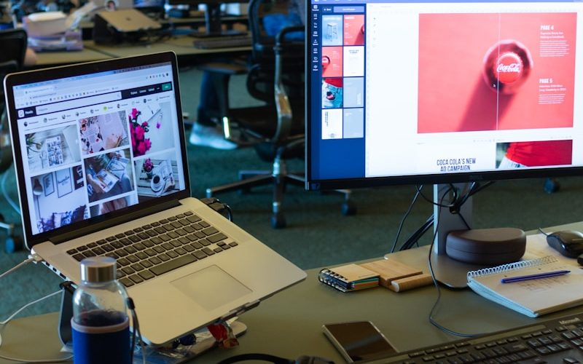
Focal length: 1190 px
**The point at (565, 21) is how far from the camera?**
That's 218 cm.

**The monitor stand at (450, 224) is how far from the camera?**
It's about 226 cm away.

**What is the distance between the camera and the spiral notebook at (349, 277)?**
Depth: 215 cm.

